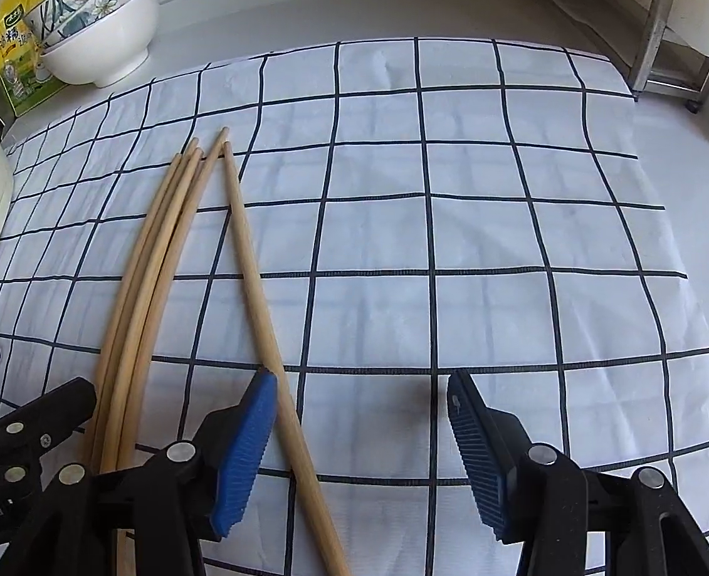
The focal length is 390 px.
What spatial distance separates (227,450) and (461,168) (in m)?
0.155

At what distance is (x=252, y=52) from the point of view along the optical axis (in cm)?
26.6

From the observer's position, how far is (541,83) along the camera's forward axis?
0.566 ft

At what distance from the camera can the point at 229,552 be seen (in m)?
0.107

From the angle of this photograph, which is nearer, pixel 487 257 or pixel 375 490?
pixel 375 490

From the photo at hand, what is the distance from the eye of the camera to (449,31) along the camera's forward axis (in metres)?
0.249

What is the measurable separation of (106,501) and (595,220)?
0.200m

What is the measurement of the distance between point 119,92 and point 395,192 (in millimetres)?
241

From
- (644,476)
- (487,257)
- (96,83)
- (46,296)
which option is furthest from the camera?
(96,83)

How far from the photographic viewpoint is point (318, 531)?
4.25 inches

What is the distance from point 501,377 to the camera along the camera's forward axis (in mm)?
125

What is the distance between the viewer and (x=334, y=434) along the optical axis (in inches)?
4.91

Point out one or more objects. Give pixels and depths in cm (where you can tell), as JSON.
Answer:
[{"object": "bowls", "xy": [99, 29], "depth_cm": 22.0}, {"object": "yellow packet", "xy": [15, 50]}]

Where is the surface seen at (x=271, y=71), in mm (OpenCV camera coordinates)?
(-51, -132, 205)

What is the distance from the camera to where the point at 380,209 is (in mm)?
166

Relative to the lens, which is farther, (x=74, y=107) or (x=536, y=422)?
(x=74, y=107)

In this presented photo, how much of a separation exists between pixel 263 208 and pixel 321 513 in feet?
0.434

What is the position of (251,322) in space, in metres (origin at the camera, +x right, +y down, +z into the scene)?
(-0.041, 0.014, 0.149)
